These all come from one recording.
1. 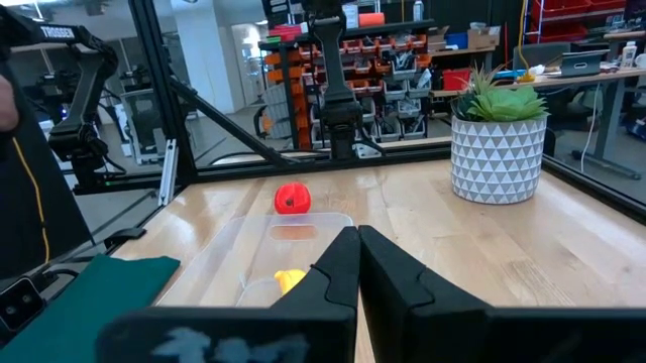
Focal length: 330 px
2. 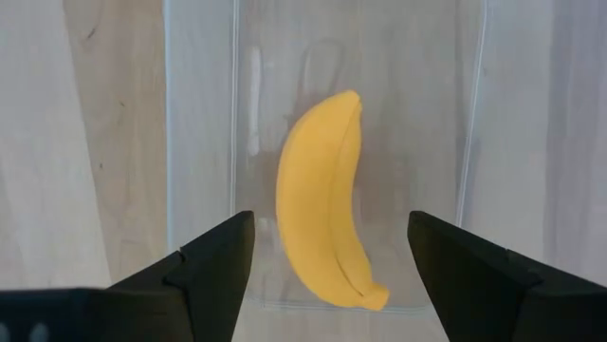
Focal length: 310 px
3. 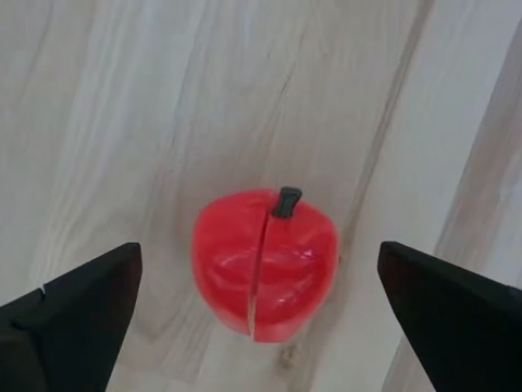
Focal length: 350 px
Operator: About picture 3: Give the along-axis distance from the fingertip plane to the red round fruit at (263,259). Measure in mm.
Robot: 8 mm
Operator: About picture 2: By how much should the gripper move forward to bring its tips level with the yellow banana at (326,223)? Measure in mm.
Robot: 6 mm
